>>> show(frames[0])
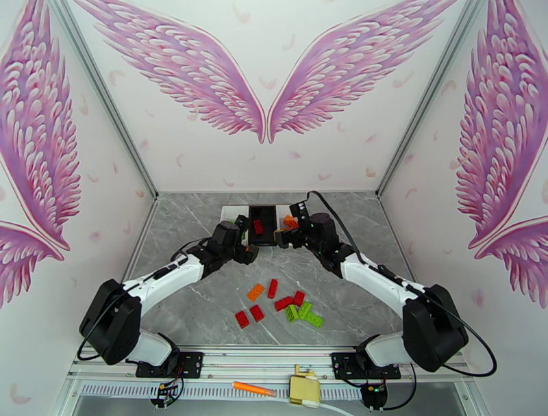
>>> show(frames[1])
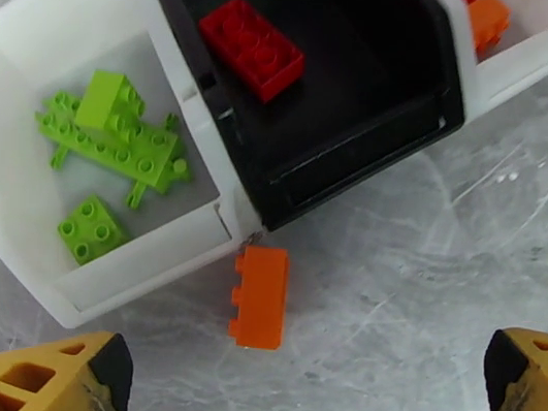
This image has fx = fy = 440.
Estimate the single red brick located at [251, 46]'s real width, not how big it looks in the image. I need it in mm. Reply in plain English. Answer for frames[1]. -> To grasp the single red brick located at [251, 46], the gripper must open about 37 mm.
